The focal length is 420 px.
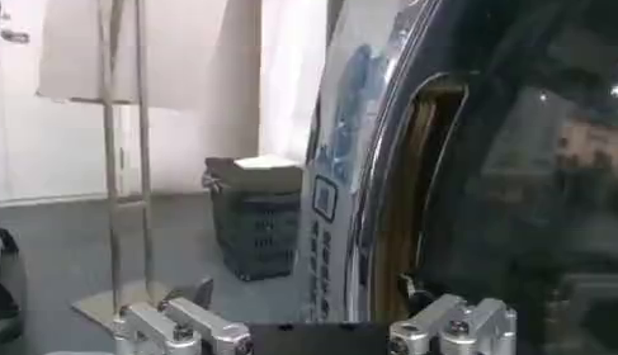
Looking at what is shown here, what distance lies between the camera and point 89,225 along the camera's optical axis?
7.883 feet

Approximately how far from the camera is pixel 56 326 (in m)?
1.212

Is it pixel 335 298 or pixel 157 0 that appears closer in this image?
pixel 335 298

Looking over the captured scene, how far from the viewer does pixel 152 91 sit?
138.2 centimetres

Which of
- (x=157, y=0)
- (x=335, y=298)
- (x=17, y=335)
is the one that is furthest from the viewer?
(x=157, y=0)

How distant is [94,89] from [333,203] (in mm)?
1253

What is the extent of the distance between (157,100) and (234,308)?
0.745 m

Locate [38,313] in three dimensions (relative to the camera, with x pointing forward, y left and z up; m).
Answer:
(1.277, 0.861, -0.433)

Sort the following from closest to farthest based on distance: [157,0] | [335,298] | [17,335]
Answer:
1. [335,298]
2. [17,335]
3. [157,0]

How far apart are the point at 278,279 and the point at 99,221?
4.671 ft

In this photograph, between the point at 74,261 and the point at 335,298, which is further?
the point at 74,261

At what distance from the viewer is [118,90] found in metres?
1.307

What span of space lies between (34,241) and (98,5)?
138.6 centimetres

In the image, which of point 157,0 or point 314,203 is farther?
point 157,0

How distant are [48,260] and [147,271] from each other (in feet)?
2.113

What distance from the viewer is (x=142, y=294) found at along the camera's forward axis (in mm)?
1458

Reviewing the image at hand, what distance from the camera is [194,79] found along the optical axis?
4.802 feet

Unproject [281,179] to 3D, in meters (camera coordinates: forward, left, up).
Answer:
(1.548, 0.105, -0.008)

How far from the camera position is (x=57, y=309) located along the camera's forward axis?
1316 millimetres

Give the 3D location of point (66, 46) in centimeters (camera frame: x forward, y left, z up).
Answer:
(117.6, 69.8, 37.7)

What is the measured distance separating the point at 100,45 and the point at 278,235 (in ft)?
2.775

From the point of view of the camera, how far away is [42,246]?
1949mm

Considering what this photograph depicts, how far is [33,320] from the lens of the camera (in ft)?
4.059
